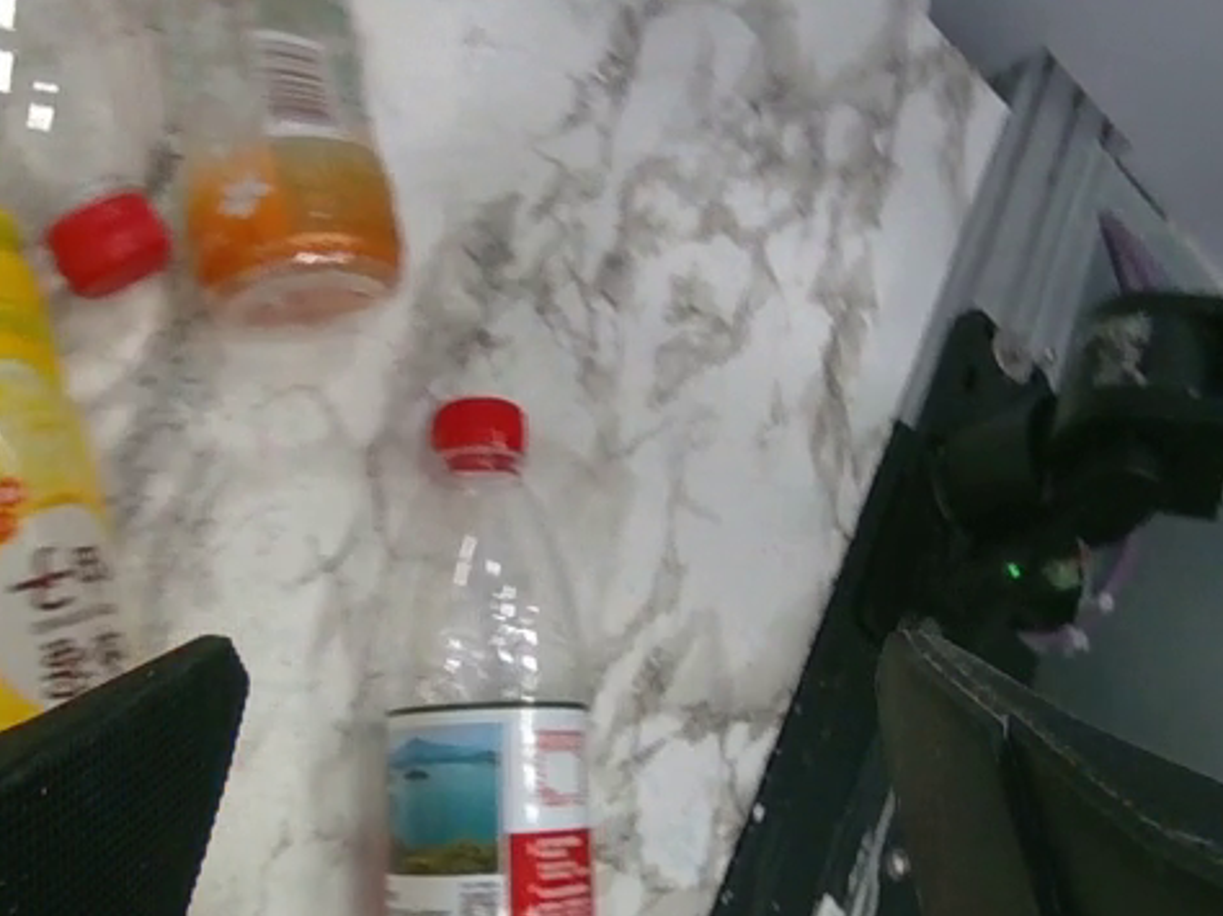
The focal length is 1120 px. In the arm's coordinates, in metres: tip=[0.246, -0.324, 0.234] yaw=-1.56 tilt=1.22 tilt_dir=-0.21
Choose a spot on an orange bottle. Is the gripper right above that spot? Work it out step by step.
Orange bottle: at (285, 179)
Where the gripper would land: (186, 760)
Gap right in the picture: about -0.003 m
Gap up in the picture: about 0.160 m
Picture right, in the arm's axes = (cos(yaw), sin(yaw)) = (cos(-1.56), sin(-1.56)) = (0.011, -1.000)
Picture up, in the arm's axes = (-sin(yaw), cos(yaw)) = (1.000, 0.011)
Move = gap right * picture right + gap up * picture up = -0.003 * (0.011, -1.000) + 0.160 * (1.000, 0.011) = (0.160, 0.005) m
New position = tip + move = (0.246, -0.324) + (0.160, 0.005) = (0.406, -0.319) m
Distance to move = sqrt(0.160^2 + 0.005^2) = 0.160 m
Lined up (within 0.02 m)? 0.160 >= 0.02, so no
